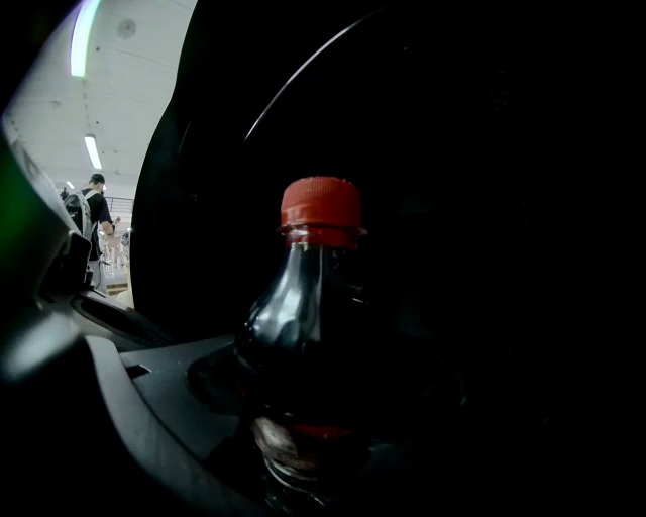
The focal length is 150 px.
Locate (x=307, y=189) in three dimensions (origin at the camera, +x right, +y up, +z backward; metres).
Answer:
(-0.009, 0.039, -0.083)

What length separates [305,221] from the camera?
0.271ft

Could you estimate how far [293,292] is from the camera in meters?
0.082

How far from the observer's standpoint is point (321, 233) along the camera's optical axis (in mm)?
86

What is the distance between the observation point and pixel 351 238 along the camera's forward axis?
0.313ft

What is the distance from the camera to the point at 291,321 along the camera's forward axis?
0.252 feet

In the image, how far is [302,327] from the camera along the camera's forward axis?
7.4 centimetres

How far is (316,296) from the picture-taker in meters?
0.080

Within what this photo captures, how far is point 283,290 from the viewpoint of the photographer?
8.5 cm

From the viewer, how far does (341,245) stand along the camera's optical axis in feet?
0.299

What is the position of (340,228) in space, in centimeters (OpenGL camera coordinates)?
(1.0, 1.7, -8.8)

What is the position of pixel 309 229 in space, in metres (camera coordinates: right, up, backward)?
(-0.008, 0.016, -0.086)
